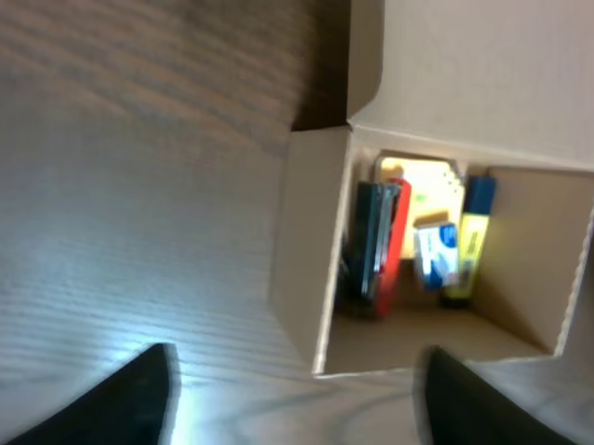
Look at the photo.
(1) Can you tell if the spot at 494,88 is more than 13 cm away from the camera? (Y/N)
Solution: Y
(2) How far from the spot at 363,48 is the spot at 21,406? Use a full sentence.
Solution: The 3D distance between the spot at 21,406 and the spot at 363,48 comes to 30.8 cm.
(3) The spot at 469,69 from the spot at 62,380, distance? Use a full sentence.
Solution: The vector from the spot at 469,69 to the spot at 62,380 has a length of 32.6 cm.
